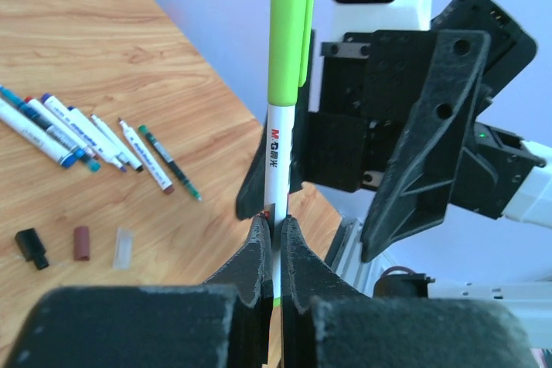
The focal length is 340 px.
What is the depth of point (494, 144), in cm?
25.6
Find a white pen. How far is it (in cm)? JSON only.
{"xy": [131, 134], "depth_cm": 39.6}
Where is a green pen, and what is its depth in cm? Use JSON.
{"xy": [160, 149], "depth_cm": 41.7}
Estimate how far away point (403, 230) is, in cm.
17.1
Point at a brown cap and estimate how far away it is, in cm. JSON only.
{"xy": [83, 240], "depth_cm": 29.3}
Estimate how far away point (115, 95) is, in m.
0.43
